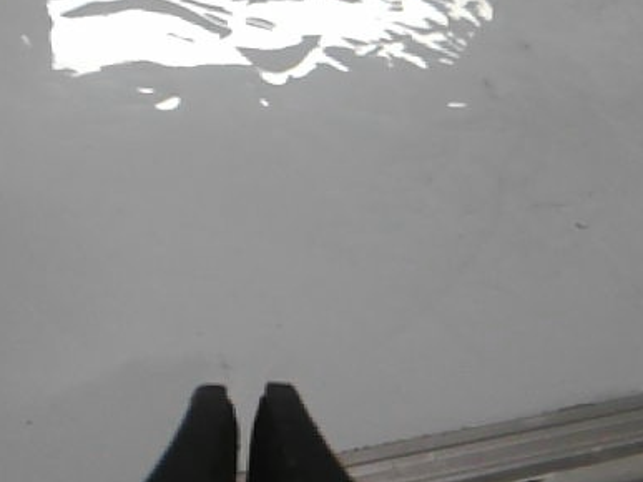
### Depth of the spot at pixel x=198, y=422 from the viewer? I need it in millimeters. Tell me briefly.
Somewhere near 98 mm.

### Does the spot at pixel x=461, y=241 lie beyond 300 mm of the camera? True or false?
False

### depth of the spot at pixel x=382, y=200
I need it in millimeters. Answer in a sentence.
I'd say 185 mm.

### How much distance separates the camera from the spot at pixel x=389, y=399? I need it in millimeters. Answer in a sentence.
Its depth is about 176 mm.

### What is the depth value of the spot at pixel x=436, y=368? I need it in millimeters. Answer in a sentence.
I'd estimate 181 mm.

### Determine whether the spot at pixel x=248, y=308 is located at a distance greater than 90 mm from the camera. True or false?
True

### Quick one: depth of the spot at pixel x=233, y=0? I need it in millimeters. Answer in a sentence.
It's about 183 mm away.

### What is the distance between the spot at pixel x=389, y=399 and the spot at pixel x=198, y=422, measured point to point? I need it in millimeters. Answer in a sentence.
It comes to 84 mm.

